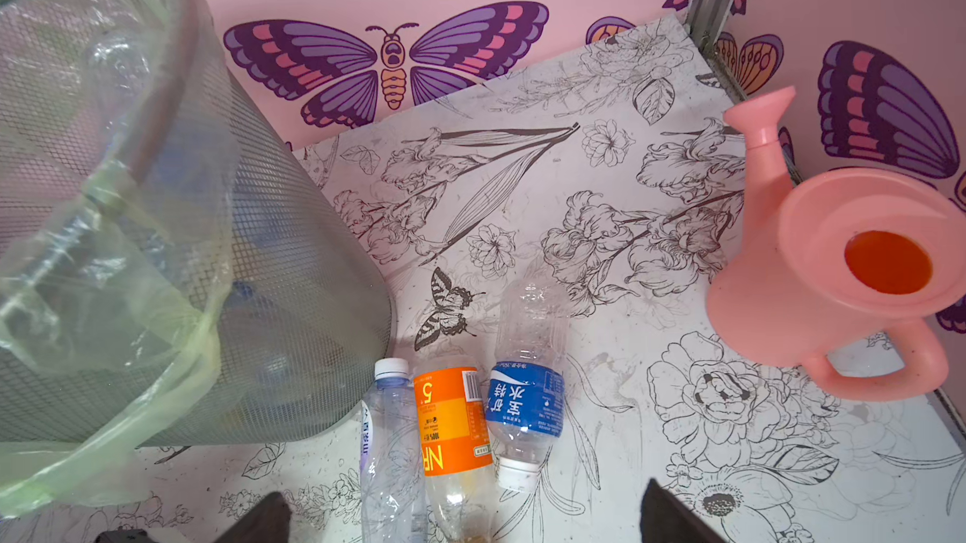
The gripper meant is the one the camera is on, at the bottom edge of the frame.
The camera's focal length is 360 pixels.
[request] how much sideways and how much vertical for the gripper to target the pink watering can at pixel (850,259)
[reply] 23.4 cm right, 1.4 cm up.
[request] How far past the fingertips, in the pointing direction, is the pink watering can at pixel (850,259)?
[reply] 14.9 cm.
